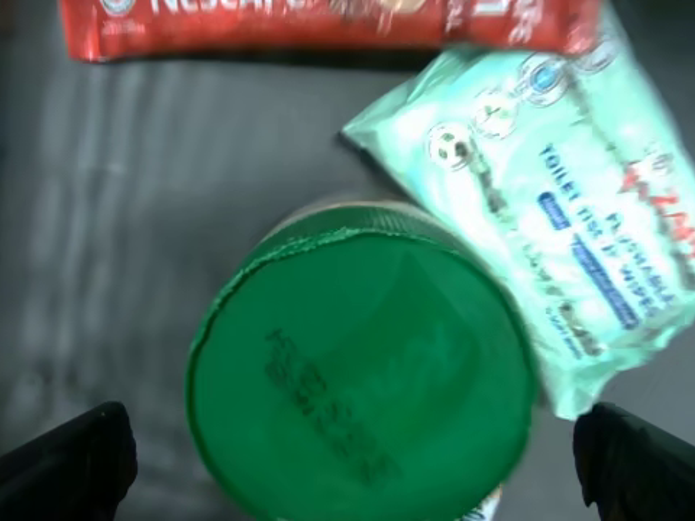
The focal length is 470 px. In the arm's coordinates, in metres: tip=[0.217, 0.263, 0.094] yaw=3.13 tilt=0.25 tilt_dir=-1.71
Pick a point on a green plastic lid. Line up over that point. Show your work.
Green plastic lid: at (361, 378)
Going straight down, the gripper lands at: (357, 427)
Error right in the image ≈ 0.000 m
Error up in the image ≈ 0.014 m
Image right, in the arm's axes = (cos(yaw), sin(yaw)) = (cos(3.13), sin(3.13)) = (-1.000, 0.012)
Image up, in the arm's axes = (-sin(yaw), cos(yaw)) = (-0.012, -1.000)
Move = error right * image right + error up * image up = 0.000 * (-1.000, 0.012) + 0.014 * (-0.012, -1.000) = (0.000, -0.014) m
Target = tip + move = (0.217, 0.263) + (0.000, -0.014) = (0.217, 0.249) m
Length of the move = sqrt(0.000^2 + (-0.014)^2) = 0.014 m
Lined up already (within 0.02 m)? 0.014 < 0.02, so yes
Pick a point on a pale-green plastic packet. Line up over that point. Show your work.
Pale-green plastic packet: at (578, 204)
Going straight down, the gripper lands at: (357, 427)
Error right in the image ≈ 0.065 m
Error up in the image ≈ 0.042 m
Image right, in the arm's axes = (cos(yaw), sin(yaw)) = (cos(3.13), sin(3.13)) = (-1.000, 0.012)
Image up, in the arm's axes = (-sin(yaw), cos(yaw)) = (-0.012, -1.000)
Move = error right * image right + error up * image up = 0.065 * (-1.000, 0.012) + 0.042 * (-0.012, -1.000) = (-0.066, -0.041) m
Target = tip + move = (0.217, 0.263) + (-0.066, -0.041) = (0.151, 0.222) m
Length of the move = sqrt((-0.066)^2 + (-0.041)^2) = 0.078 m
Lined up already (within 0.02 m)? 0.078 >= 0.02, so no
